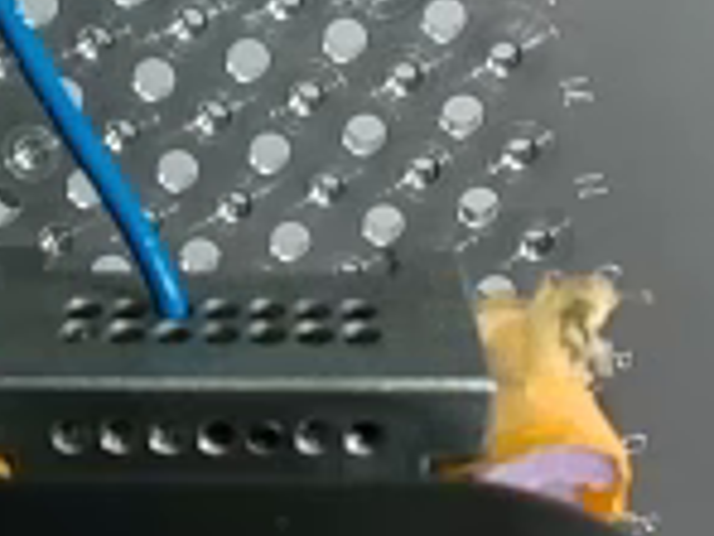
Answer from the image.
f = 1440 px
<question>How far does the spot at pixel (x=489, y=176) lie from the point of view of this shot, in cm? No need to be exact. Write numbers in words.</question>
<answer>Thirty centimetres.</answer>
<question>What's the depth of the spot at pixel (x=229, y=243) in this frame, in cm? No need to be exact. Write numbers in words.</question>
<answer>Thirty-one centimetres.</answer>
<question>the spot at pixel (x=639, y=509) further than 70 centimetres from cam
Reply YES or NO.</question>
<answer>NO.</answer>
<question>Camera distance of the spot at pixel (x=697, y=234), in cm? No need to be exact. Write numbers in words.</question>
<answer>Thirty centimetres.</answer>
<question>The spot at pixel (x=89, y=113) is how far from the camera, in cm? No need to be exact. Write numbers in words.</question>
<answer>Thirty centimetres.</answer>
